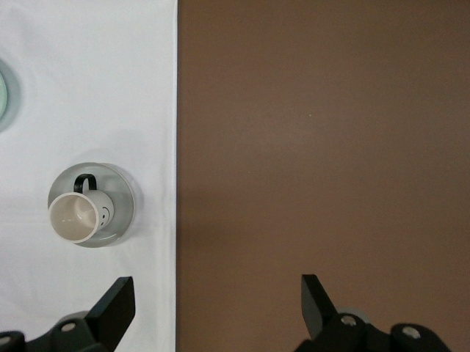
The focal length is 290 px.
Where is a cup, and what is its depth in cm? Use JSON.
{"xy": [78, 213], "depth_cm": 60.6}
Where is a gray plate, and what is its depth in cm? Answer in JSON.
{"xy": [111, 182], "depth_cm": 60.5}
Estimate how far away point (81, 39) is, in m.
0.587
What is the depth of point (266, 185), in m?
0.612
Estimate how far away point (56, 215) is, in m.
0.550
